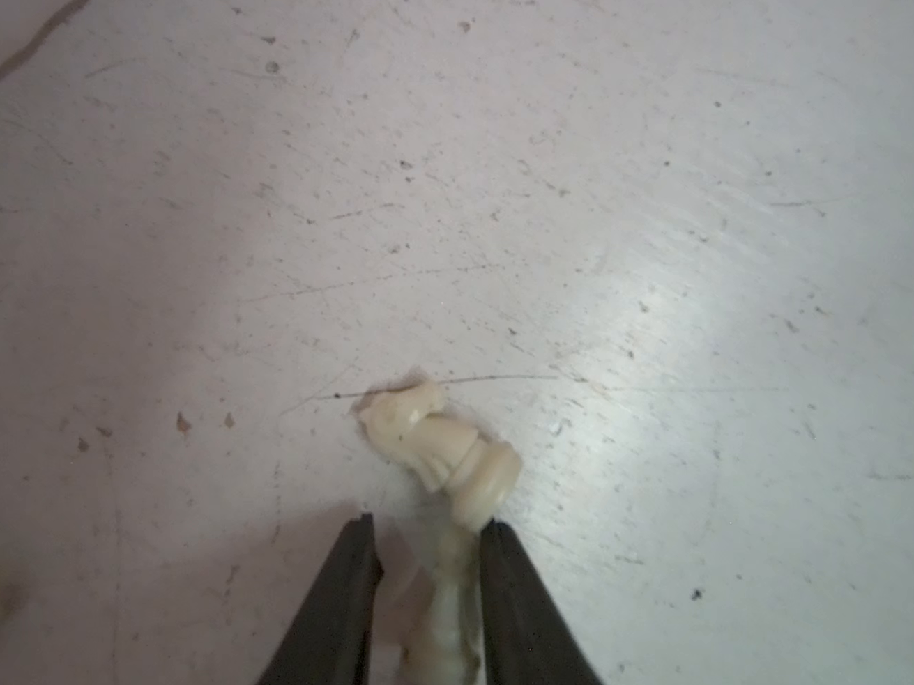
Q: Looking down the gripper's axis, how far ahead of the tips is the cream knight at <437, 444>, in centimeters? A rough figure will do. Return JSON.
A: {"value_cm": 1}
